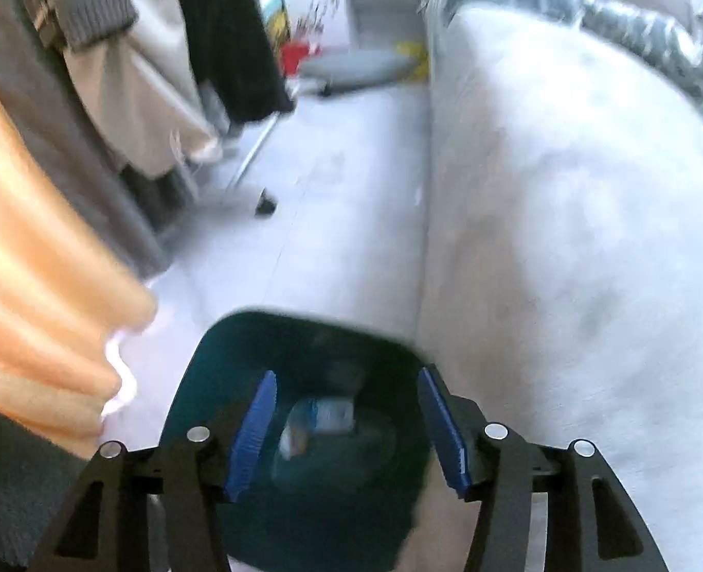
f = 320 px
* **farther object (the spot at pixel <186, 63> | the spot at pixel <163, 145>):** The spot at pixel <163, 145>.
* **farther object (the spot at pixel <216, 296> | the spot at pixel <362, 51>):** The spot at pixel <362, 51>.
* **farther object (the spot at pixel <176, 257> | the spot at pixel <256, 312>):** The spot at pixel <176, 257>.
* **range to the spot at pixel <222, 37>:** 331 mm.
